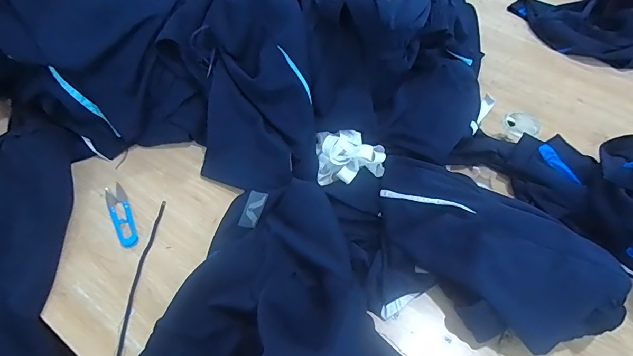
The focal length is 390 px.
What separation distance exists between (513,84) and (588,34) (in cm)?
19.9

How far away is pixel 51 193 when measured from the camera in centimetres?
57.3

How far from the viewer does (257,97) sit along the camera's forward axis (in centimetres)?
59.3

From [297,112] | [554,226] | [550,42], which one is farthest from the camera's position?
[550,42]

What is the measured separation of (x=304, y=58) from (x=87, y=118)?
14.24 inches

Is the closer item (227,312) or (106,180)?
(227,312)

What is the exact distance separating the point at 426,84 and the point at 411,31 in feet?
0.408

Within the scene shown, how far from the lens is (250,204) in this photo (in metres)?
0.548

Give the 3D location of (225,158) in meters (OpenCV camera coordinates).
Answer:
(-0.144, -0.032, 0.617)

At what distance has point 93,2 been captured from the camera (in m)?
0.614

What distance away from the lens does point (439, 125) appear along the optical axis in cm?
60.3

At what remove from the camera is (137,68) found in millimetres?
608

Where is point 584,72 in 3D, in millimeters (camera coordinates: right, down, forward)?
(530, -210, 767)

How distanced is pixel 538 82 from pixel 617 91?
14.3cm

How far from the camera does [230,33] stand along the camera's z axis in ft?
1.949

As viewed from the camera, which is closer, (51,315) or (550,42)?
(51,315)

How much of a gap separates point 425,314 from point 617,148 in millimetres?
387

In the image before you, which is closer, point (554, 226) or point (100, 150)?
point (554, 226)

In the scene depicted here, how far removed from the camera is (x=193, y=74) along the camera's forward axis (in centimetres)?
60.6

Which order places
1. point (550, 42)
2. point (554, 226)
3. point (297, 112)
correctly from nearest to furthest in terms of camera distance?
point (554, 226) < point (297, 112) < point (550, 42)

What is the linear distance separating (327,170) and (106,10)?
0.438 meters

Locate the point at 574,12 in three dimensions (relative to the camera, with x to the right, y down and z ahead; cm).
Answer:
(53.4, -34.2, 80.3)

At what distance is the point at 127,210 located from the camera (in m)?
0.586
